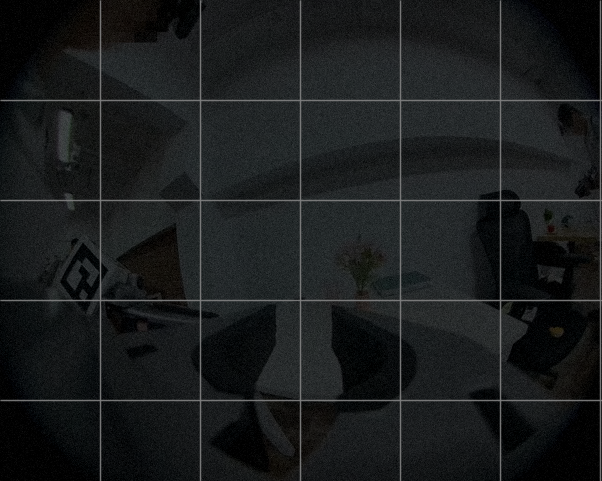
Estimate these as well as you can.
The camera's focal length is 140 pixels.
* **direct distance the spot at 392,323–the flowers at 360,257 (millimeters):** 310
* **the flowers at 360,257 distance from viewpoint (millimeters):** 362
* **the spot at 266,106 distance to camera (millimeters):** 757
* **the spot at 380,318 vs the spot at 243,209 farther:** spot at 243,209
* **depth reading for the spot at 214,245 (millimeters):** 881
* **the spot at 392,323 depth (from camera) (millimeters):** 70
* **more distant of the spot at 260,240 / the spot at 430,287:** spot at 260,240
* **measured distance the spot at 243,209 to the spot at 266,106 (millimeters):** 771
